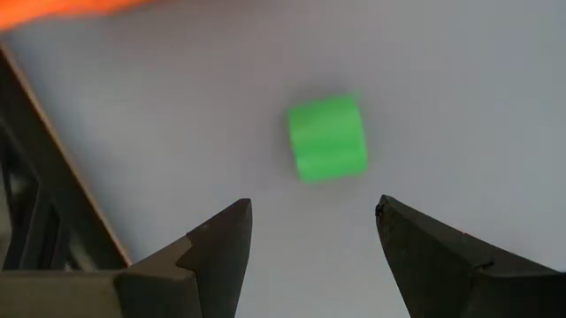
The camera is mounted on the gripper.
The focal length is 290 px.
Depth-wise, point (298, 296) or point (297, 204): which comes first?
point (297, 204)
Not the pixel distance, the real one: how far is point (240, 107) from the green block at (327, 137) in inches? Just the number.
1.9
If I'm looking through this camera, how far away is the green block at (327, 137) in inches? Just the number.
5.3
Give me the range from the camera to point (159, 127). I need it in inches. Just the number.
5.9
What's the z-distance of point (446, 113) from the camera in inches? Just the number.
5.9
